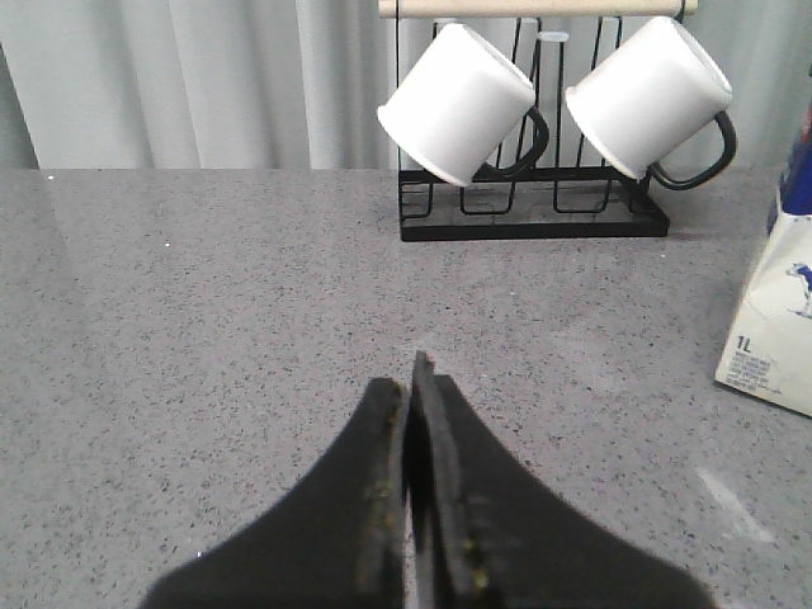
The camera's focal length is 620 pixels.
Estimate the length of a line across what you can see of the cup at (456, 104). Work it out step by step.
Physical span ≈ 12.2 cm
Endpoints: (412, 70), (531, 164)
Span in the image = √((531 - 412)² + (164 - 70)²) = 152 px
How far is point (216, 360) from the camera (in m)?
0.39
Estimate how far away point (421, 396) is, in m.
0.10
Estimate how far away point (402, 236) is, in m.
0.53
